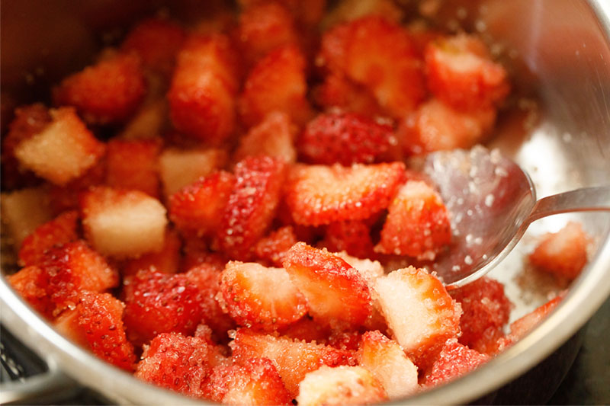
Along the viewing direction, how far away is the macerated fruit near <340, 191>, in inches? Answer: 10.9 in from the camera.
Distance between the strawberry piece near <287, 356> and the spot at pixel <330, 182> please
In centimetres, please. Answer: Looks like 5.9 cm.
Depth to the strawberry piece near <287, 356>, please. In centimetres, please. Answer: It's 24.4 cm away.
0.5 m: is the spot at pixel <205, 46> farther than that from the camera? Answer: no
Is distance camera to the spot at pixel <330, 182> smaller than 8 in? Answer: no
